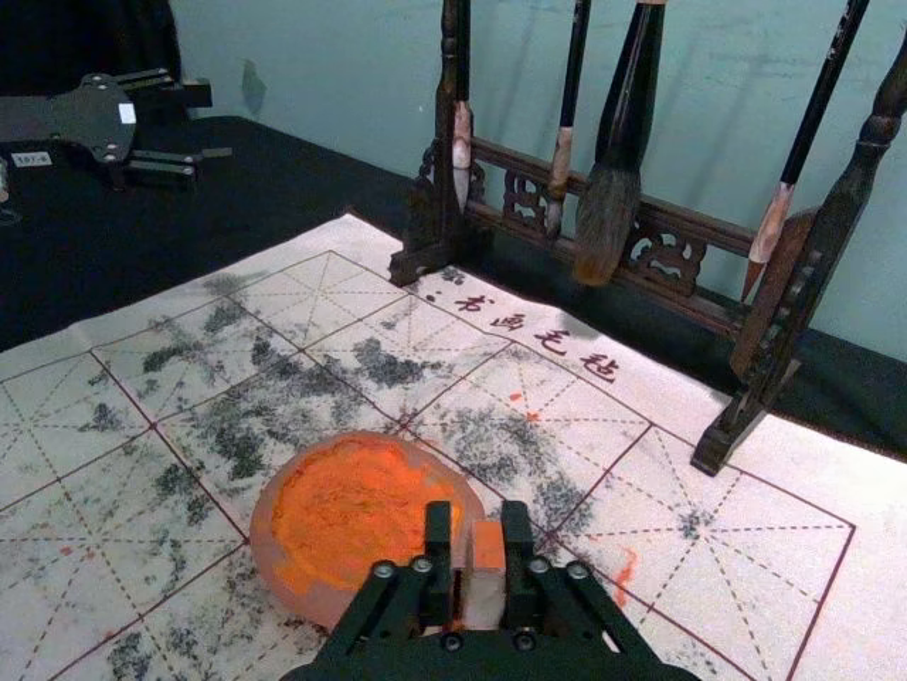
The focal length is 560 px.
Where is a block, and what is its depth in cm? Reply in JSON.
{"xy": [485, 593], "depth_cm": 14.9}
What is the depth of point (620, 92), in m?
0.26
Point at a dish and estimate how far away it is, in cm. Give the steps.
Pixel: (356, 519)
Endpoints: (256, 567), (456, 473)
Size in pixels = √((456 - 256)² + (567 - 473)²) = 221 px
Actual size ≈ 8.9 cm
Distance from the camera = focal length × actual size / size in pixels = 560 × 8.9 / 221 = 22.6 cm
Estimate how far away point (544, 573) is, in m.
0.14
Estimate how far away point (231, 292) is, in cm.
42.3
